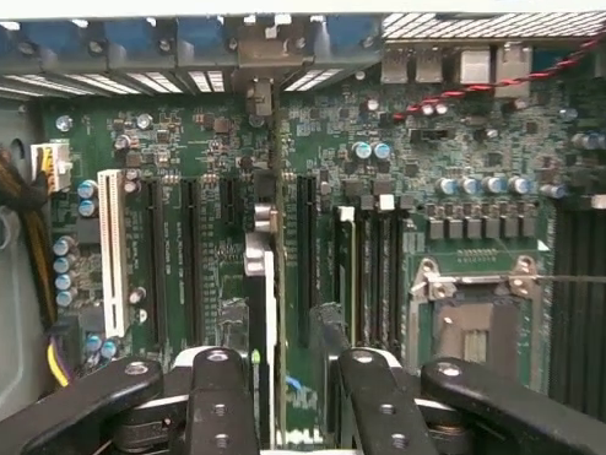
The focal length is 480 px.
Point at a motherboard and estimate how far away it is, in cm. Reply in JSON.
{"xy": [414, 223], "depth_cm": 26.4}
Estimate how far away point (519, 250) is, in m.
0.268
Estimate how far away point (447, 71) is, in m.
0.245
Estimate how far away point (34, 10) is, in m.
0.103
